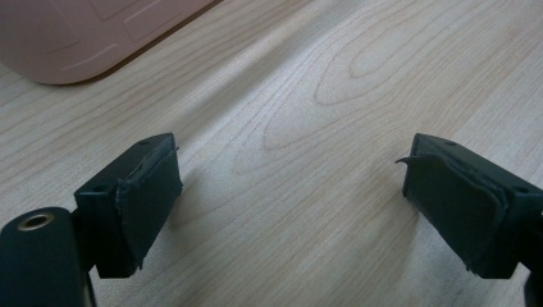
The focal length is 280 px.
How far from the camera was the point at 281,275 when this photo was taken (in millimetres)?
97

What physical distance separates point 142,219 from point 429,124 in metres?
0.118

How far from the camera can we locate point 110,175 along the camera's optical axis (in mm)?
68

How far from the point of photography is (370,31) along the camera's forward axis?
144mm

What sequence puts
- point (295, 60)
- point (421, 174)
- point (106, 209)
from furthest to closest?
point (295, 60), point (421, 174), point (106, 209)

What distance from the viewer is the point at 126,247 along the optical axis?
0.217 feet

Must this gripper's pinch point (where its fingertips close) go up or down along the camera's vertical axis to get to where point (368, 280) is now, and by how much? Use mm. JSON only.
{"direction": "down", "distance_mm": 42}

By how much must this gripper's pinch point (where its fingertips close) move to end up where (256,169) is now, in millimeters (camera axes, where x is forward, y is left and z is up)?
(1, 16, -4)

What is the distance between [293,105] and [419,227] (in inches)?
2.76

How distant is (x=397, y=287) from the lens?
0.095m

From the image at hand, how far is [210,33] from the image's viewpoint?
0.142 m

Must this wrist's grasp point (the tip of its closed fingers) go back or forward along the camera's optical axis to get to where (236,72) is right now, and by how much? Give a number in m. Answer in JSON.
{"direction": "forward", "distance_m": 0.021}

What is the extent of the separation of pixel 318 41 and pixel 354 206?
0.278 ft

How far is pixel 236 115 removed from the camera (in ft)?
0.402

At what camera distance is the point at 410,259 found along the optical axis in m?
0.099

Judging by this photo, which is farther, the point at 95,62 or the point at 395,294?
the point at 95,62

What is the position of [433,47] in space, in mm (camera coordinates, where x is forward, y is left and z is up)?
(139, -82, 54)

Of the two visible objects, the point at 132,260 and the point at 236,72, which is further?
the point at 236,72

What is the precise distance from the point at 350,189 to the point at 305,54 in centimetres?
7.1

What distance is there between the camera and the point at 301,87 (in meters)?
0.129

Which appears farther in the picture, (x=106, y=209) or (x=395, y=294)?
(x=395, y=294)

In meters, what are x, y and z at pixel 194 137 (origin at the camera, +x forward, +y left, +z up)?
(0.118, 0.033, 0.007)

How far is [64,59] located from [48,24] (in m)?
0.016

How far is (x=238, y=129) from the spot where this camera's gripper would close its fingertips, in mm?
28

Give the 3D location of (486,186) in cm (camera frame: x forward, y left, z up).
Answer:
(6.6, -5.1, -0.8)

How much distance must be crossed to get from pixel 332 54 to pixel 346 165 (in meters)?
0.059

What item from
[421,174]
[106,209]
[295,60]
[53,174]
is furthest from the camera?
[295,60]
